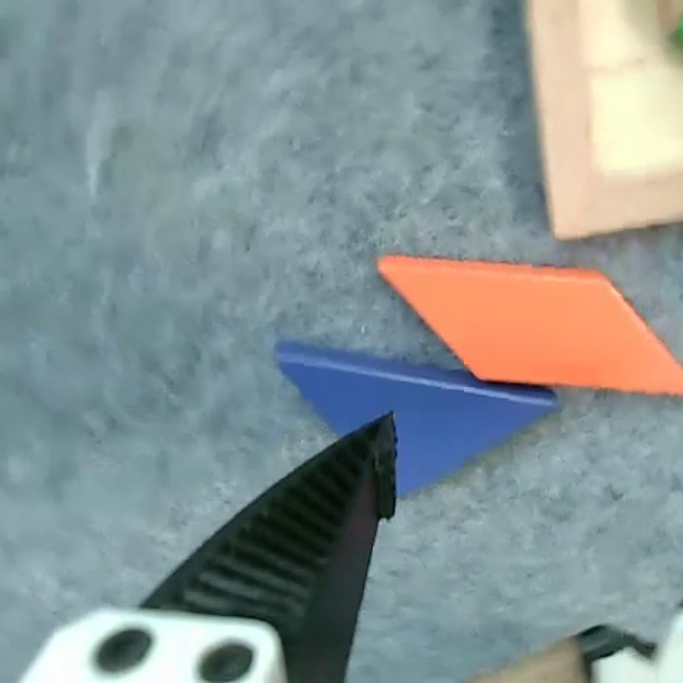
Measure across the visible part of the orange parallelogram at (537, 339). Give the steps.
Physical size ≈ 2.5 cm
Opposite edges: (534, 382), (543, 267)
Size in the image = √((543 − 534)² + (382 − 267)²) = 115 px
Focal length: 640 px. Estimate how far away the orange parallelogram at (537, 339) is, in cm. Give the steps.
Depth = focal length × physical size / size in the image = 640 × 2.5 / 115 = 13.9 cm
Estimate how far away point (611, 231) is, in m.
0.14
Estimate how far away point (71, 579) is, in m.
0.19
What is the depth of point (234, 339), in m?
0.15
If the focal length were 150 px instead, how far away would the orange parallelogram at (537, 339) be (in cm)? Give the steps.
Depth = focal length × physical size / size in the image = 150 × 2.5 / 115 = 3.3 cm
